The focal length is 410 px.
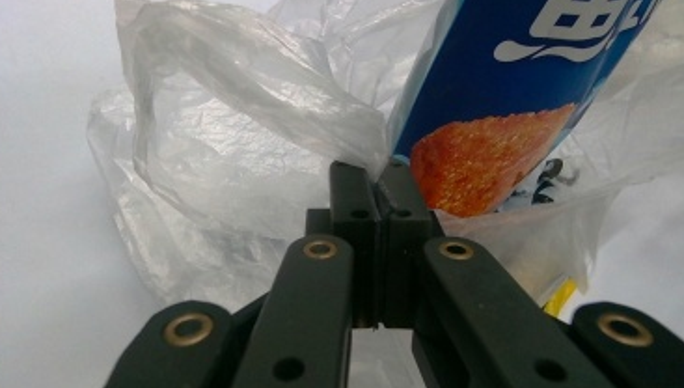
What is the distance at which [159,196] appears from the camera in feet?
0.64

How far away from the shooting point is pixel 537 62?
0.417 feet

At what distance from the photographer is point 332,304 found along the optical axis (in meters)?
0.06

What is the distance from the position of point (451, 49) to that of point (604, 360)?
9.2cm

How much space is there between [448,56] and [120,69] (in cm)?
23.3

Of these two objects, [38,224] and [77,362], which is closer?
[77,362]

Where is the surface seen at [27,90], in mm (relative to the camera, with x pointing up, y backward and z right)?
(62, -240, -190)

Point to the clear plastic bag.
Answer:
(222,161)

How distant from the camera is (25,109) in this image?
9.15 inches

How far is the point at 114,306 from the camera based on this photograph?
0.593 ft

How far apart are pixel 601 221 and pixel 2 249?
34.3 cm

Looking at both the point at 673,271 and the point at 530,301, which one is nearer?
the point at 530,301

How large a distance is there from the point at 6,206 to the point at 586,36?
25.8 centimetres

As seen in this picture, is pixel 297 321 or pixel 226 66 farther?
pixel 226 66

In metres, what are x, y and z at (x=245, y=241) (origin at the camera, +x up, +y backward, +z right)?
(-0.023, -0.194, -0.047)

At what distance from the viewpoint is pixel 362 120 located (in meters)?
0.11

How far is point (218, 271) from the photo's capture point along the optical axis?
0.622ft

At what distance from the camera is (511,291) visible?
6.6 cm
